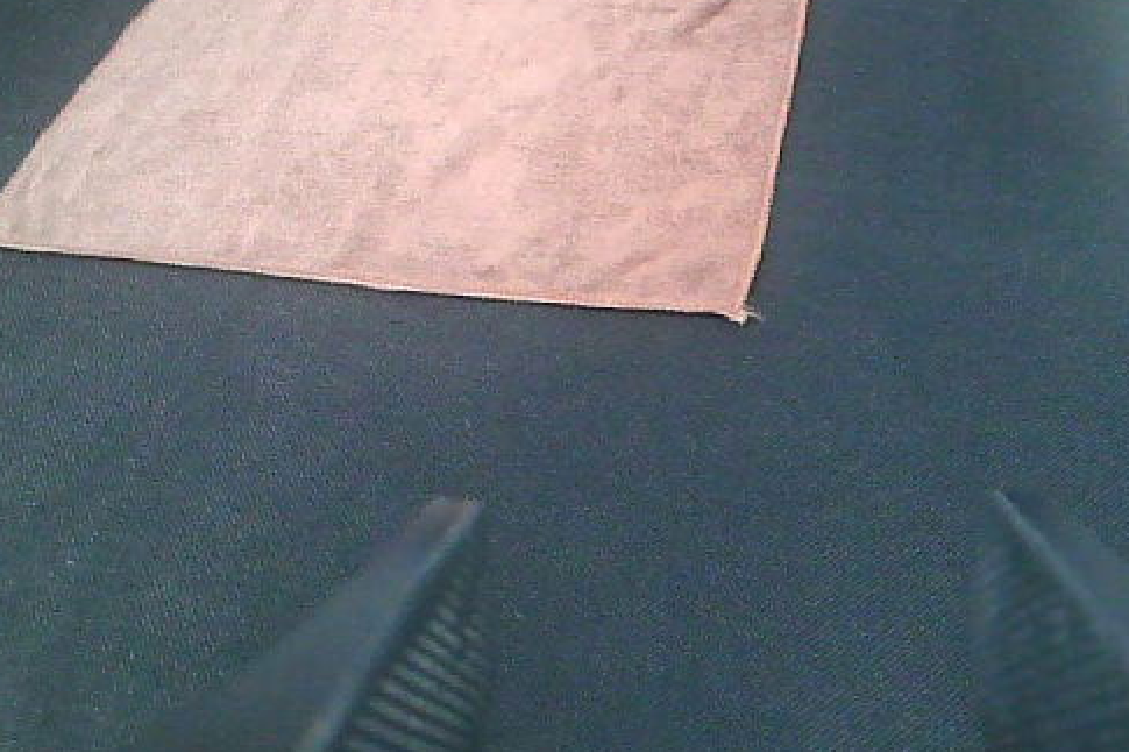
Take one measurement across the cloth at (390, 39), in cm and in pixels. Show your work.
True size ≈ 32.8 cm
Opposite edges: (139, 17), (795, 76)
Apparent size = √((795 - 139)² + (76 - 17)²) = 659 px
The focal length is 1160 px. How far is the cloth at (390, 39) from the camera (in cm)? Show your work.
Distance = focal length · true size / apparent size = 1160 · 32.8 / 659 = 57.7 cm
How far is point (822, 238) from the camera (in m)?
0.474
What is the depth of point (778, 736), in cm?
34.7
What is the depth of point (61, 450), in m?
0.422
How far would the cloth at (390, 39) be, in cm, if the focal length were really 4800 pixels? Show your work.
Distance = focal length · true size / apparent size = 4800 · 32.8 / 659 = 238.9 cm
